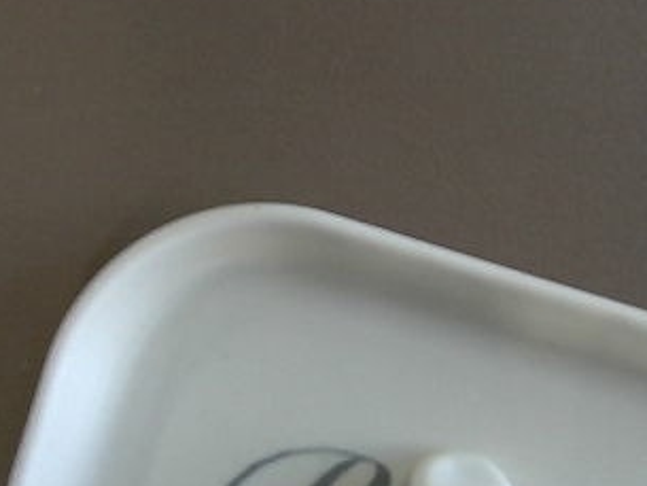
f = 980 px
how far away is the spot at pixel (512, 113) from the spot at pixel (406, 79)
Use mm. 18
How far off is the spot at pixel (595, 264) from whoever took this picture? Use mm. 158
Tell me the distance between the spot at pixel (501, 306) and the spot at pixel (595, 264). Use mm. 18
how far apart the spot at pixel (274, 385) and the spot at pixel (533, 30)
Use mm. 72
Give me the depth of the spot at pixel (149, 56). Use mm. 169
